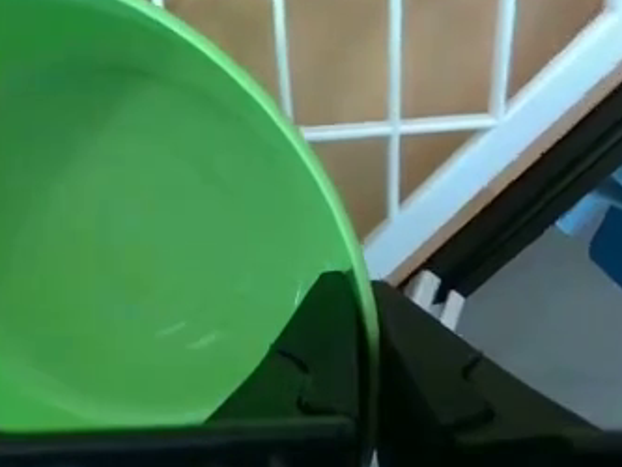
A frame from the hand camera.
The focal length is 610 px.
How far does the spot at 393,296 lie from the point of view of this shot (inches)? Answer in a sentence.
The estimated depth of the spot at 393,296 from the camera is 3.8 inches.
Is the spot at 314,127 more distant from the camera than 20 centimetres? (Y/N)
N
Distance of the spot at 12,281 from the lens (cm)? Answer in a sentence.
The spot at 12,281 sits 14.5 centimetres from the camera.
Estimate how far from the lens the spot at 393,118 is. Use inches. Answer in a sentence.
Looking through the camera, the spot at 393,118 is about 5.5 inches away.
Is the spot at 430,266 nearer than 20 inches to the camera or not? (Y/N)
Y
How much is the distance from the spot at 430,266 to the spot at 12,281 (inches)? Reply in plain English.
Straight-line distance, the spot at 430,266 to the spot at 12,281: 4.4 inches.
